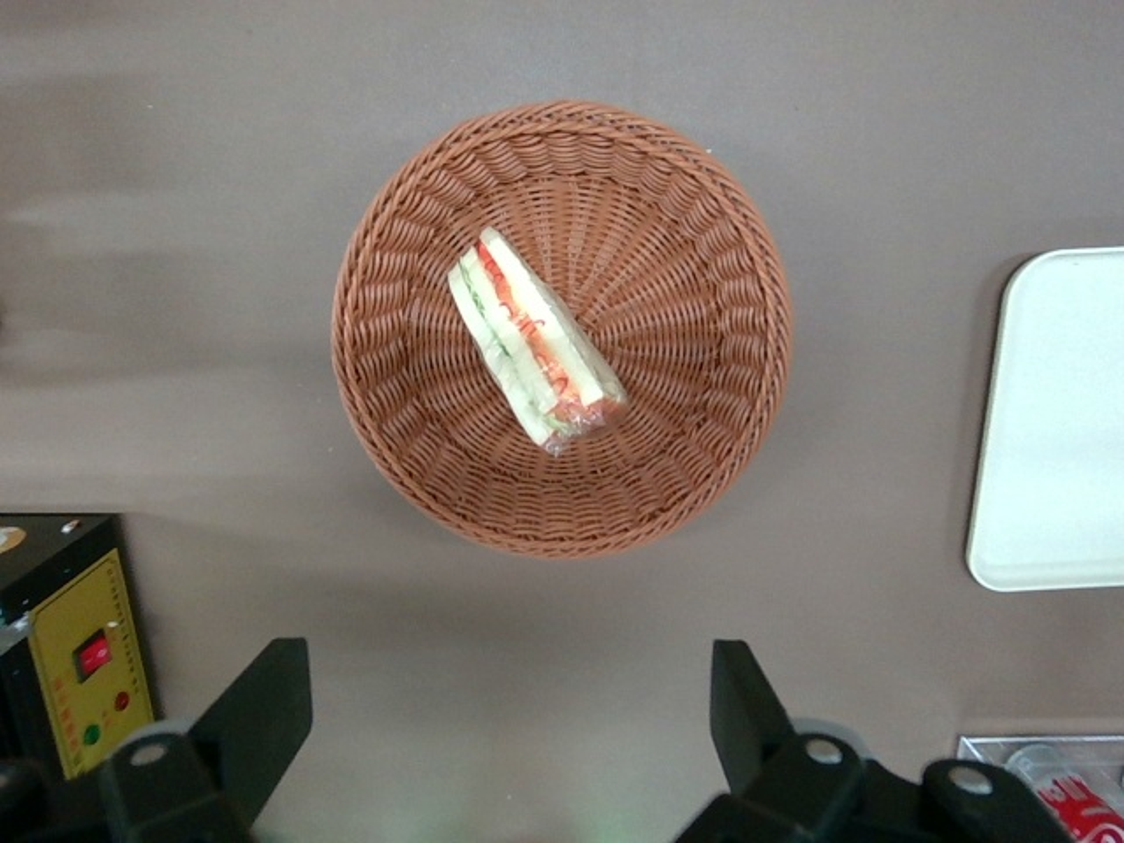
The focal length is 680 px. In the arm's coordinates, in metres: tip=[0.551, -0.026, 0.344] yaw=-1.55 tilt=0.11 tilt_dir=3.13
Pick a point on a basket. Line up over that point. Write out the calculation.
Basket: at (629, 220)
Going straight down, the gripper lands at: (543, 419)
Offset right in the image ~ 0.056 m
Offset up in the image ~ 0.106 m
Image right, in the arm's axes = (cos(yaw), sin(yaw)) = (cos(-1.55), sin(-1.55)) = (0.021, -1.000)
Image up, in the arm's axes = (-sin(yaw), cos(yaw)) = (1.000, 0.021)
Move = offset right * image right + offset up * image up = 0.056 * (0.021, -1.000) + 0.106 * (1.000, 0.021) = (0.107, -0.054) m
New position = tip + move = (0.551, -0.026) + (0.107, -0.054) = (0.658, -0.080) m
Length of the move = sqrt(0.107**2 + (-0.054)**2) = 0.120 m
Lined up before moving (within 0.02 m)? 0.120 >= 0.02, so no
